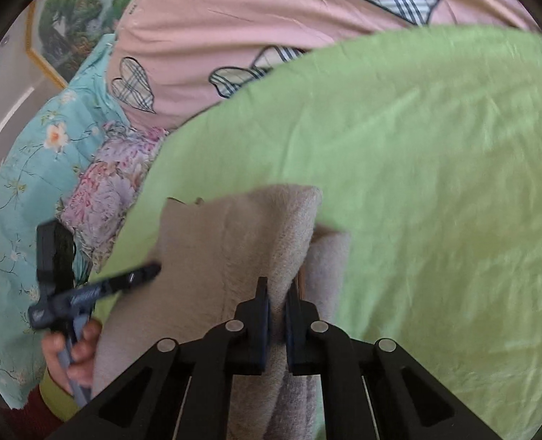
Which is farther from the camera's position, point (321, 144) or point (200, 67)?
point (200, 67)

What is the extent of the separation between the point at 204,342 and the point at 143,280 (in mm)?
179

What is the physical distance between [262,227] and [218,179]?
0.153 metres

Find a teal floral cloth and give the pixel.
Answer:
[32, 159]

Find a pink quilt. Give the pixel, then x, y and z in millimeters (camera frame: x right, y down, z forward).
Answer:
[241, 37], at (-50, -302, 269)

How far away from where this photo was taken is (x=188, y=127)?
0.456 m

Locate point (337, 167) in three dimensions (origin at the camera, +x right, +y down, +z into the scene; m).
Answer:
(0.059, -0.047, 0.187)

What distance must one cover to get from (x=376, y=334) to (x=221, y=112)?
16.74 inches

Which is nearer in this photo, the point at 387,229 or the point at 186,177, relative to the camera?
the point at 387,229

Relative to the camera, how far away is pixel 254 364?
0.208 ft

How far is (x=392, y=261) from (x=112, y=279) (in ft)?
0.798

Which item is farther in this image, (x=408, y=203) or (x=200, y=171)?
(x=200, y=171)

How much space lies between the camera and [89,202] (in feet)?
1.544

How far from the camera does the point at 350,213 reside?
0.546 feet

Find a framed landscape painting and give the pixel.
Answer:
(65, 29)

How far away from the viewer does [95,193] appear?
0.481 metres

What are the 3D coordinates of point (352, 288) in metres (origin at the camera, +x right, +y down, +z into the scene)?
(0.057, 0.047, 0.141)

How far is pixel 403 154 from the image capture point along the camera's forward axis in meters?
0.154

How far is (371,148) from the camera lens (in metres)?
0.174

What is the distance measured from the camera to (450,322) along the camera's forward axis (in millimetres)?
84
